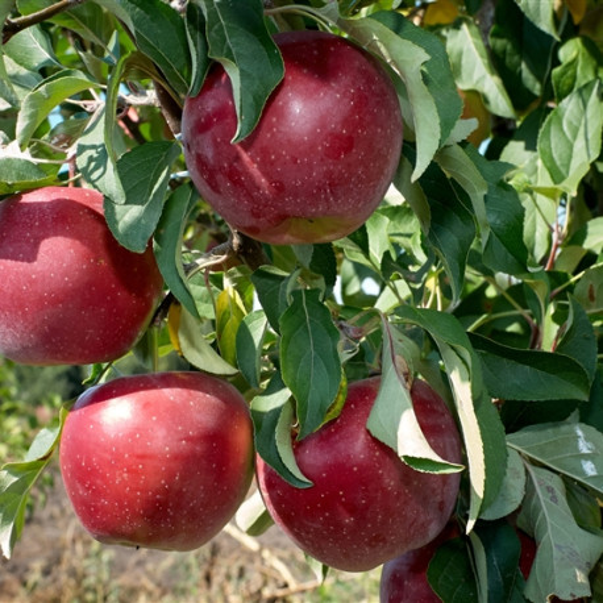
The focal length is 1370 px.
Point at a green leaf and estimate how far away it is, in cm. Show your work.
Location: (466, 406)
Edges: (435, 311), (495, 495)
Size in the image = sqrt((495 - 435)^2 + (495 - 311)^2) = 194 px
Actual size: about 7.5 cm
Distance = focal length * actual size / size in the image = 1370 * 7.5 / 194 = 53.0 cm
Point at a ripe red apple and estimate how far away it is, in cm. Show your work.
Location: (298, 144)
Edges: (206, 199), (393, 86)
Size in the image = sqrt((393 - 206)^2 + (199 - 86)^2) = 218 px
Actual size: about 7.9 cm
Distance = focal length * actual size / size in the image = 1370 * 7.9 / 218 = 49.6 cm
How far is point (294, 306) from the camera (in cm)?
54.2
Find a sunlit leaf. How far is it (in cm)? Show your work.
Location: (400, 414)
Edges: (382, 320), (420, 470)
Size in the image = sqrt((420 - 382)^2 + (470 - 320)^2) = 155 px
Actual size: about 5.9 cm
Distance = focal length * actual size / size in the image = 1370 * 5.9 / 155 = 52.1 cm
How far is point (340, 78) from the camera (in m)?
0.496
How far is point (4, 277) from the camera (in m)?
0.557
